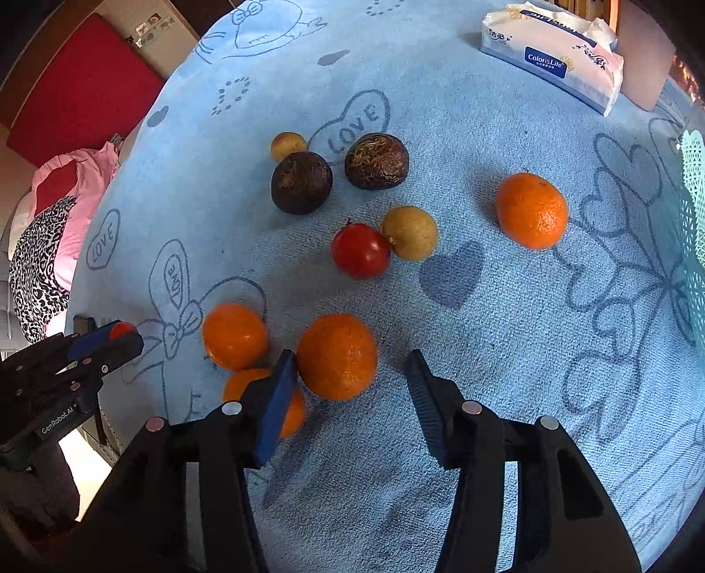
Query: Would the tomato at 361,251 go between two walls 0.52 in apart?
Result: no
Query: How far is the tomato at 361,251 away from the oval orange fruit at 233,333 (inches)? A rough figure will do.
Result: My estimate is 3 in.
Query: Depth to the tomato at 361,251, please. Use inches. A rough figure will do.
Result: The camera is 5 in from the tomato at 361,251.
